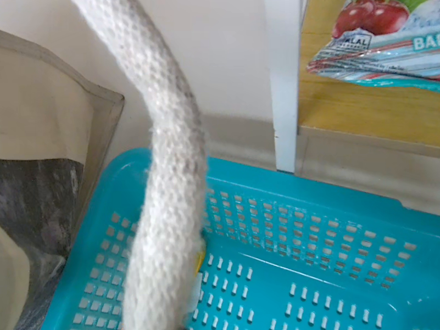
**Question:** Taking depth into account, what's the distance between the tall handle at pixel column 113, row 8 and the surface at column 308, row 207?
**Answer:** roughly 20.0 centimeters

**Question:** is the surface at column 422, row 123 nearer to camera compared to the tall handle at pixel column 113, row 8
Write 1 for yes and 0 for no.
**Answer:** 0

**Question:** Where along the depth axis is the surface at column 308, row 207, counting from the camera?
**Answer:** roughly 25.3 centimeters

